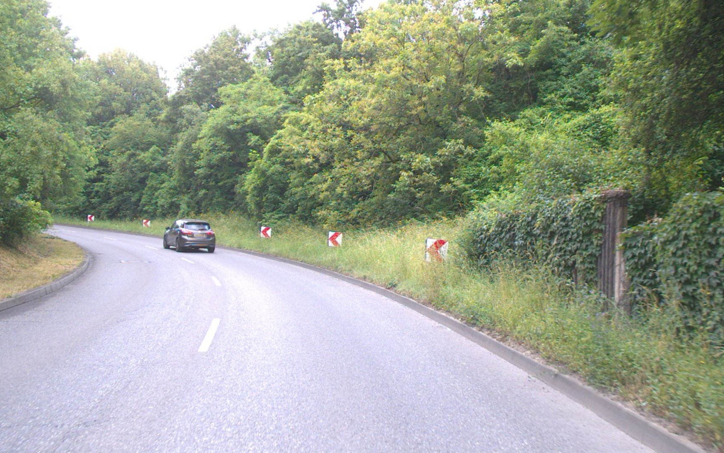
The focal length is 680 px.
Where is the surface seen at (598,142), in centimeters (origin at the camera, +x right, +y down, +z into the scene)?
(669, -225, 1906)

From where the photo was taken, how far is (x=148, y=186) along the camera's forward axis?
55317 mm

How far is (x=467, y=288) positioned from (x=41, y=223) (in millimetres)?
14123

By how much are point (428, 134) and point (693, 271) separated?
18.9 m

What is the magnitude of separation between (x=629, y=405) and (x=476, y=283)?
6020 millimetres

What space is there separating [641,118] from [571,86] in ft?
47.8

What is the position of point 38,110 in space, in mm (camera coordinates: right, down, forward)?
(-6884, -2341, 14678)

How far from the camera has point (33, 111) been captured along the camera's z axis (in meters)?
13.6

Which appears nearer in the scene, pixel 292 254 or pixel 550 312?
pixel 550 312

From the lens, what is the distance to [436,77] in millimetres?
26753

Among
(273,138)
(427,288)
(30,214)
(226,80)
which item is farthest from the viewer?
(226,80)

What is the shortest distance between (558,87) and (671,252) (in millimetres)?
17714

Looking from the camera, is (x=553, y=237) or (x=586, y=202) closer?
(x=586, y=202)

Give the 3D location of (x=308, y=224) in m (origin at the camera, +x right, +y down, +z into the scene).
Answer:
(-2.91, -0.08, 37.46)

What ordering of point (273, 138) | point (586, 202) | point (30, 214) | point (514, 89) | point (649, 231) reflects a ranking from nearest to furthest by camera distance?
point (649, 231) < point (586, 202) < point (30, 214) < point (514, 89) < point (273, 138)

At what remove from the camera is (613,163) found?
426 inches

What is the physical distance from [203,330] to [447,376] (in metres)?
4.41

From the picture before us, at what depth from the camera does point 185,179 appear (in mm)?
51940

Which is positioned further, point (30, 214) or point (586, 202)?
point (30, 214)

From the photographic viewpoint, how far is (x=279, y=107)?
45.0 meters

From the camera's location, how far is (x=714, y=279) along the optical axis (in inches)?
258

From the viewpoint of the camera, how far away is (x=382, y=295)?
1567 cm

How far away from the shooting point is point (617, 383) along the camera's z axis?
5858 mm
